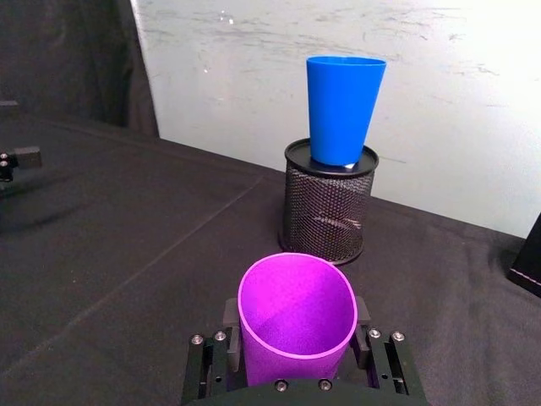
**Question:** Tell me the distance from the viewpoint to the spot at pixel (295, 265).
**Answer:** 16.5 cm.

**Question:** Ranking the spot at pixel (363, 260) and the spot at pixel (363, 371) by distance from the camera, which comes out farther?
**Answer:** The spot at pixel (363, 260).

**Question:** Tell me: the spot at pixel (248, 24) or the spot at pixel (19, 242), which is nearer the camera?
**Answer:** The spot at pixel (19, 242).

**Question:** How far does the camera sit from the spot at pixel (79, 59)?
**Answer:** 77.4 cm.

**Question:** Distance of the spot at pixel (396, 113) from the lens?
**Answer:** 63.0 cm.

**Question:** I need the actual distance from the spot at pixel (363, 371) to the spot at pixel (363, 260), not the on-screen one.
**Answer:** 11.9 cm.

